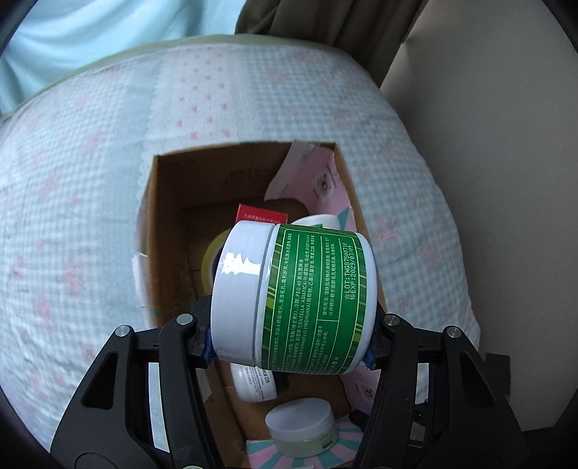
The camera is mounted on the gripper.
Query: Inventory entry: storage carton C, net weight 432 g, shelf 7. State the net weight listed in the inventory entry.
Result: 432 g
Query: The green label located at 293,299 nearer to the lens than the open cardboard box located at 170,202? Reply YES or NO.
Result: YES
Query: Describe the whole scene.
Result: A black gripper holds a white container with a green label above an open cardboard box. The box has assorted items in it, including other containers, and rests on a pale blue quilted cover with a faint floral pattern. A plain grey surface is on the right, and shiny light blue fabric and dark fabric are at the top.
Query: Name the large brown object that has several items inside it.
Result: An open cardboard box
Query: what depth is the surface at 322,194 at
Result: 24 centimeters
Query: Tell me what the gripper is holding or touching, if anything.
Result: It is holding a white container with a green printed label.
